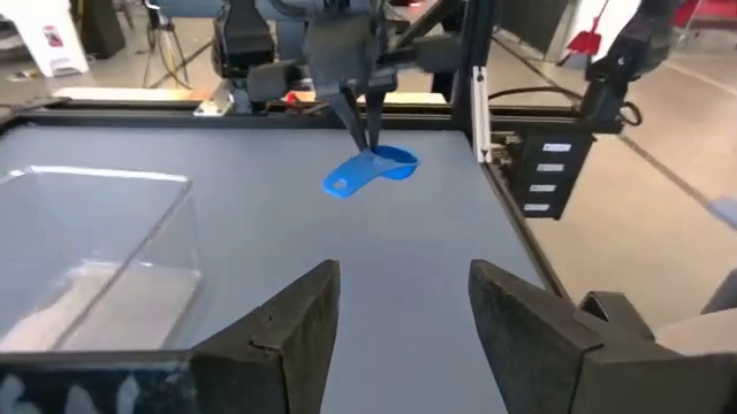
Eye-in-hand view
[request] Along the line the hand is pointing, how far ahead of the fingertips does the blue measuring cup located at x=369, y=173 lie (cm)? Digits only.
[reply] 26.1
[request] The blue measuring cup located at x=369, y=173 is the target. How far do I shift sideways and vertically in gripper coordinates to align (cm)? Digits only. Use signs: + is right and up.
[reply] (-1.4, -3.4)
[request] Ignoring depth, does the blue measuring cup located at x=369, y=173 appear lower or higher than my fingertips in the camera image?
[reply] higher
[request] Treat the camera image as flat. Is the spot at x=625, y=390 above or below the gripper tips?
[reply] below
